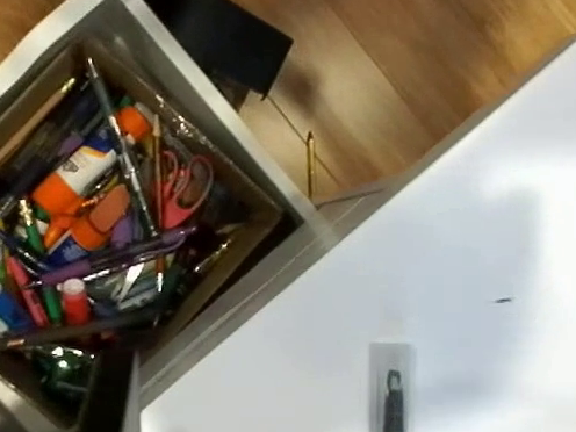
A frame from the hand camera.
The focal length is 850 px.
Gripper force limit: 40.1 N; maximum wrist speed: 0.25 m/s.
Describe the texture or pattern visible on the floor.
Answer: The floor has a brown wood-grain pattern.
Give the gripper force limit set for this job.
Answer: The gripper force limit is 40.1 N.
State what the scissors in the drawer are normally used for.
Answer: Scissors are normally used for cutting things such as paper.
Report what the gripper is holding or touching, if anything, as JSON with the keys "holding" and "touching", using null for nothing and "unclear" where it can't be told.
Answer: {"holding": null, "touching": "unclear"}
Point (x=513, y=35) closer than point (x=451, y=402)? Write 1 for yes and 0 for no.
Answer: 0
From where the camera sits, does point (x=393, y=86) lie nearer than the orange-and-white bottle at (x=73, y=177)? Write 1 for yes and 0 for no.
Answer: 0
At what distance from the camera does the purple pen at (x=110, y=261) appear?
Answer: 65.2 cm.
